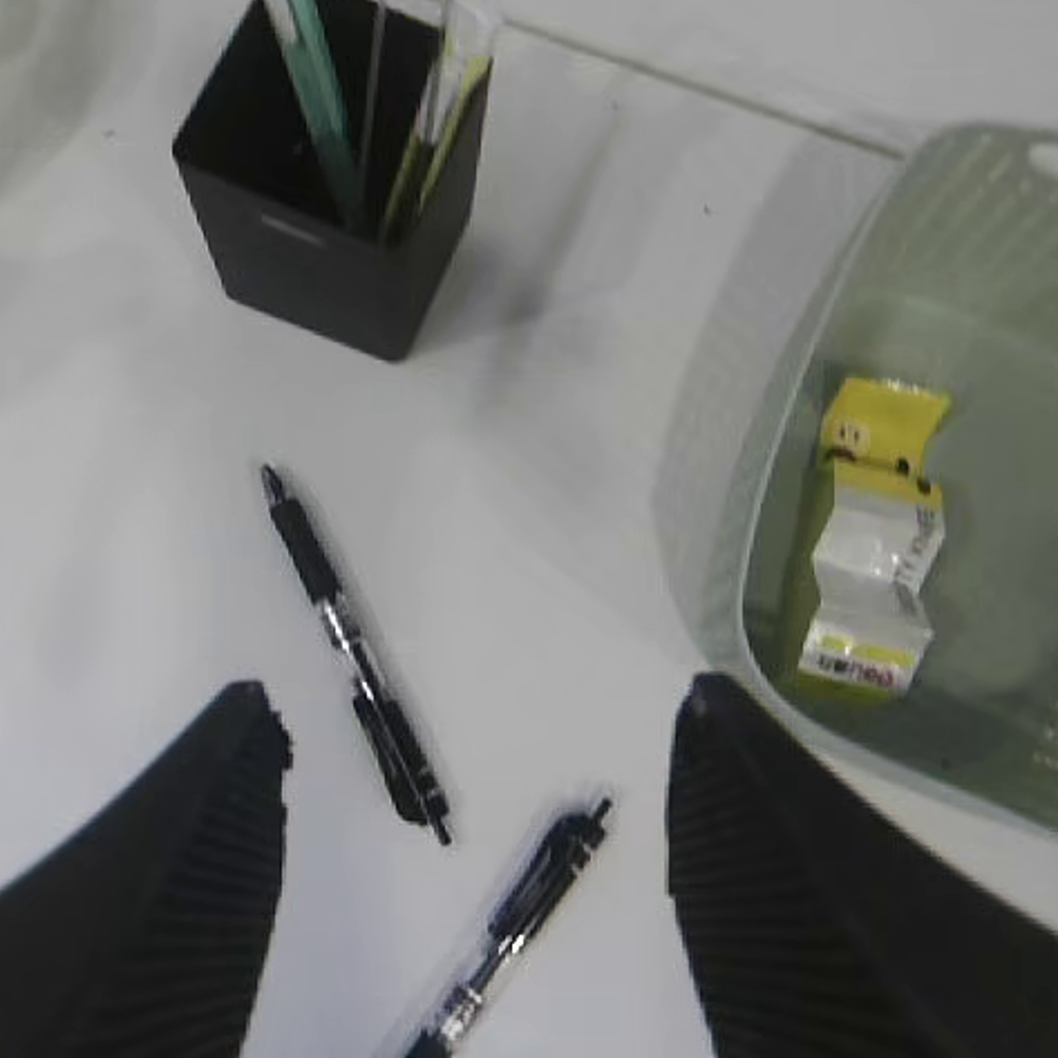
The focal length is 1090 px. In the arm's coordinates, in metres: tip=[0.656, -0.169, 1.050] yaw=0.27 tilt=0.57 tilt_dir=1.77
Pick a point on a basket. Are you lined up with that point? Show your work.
Basket: at (1025, 522)
Spot straight below the gripper: (423, 657)
Offset right in the image ≈ 0.220 m
Offset up in the image ≈ 0.047 m
Image right, in the arm's axes = (cos(yaw), sin(yaw)) = (cos(0.27), sin(0.27)) = (0.964, 0.267)
Image up, in the arm's axes = (-sin(yaw), cos(yaw)) = (-0.267, 0.964)
Move = offset right × image right + offset up × image up = 0.220 × (0.964, 0.267) + 0.047 × (-0.267, 0.964) = (0.200, 0.104) m
Goal = tip + move = (0.656, -0.169) + (0.200, 0.104) = (0.856, -0.065) m
Distance to move = √(0.200² + 0.104²) = 0.225 m
Lined up (within 0.02 m)? 0.225 ≥ 0.02, so no
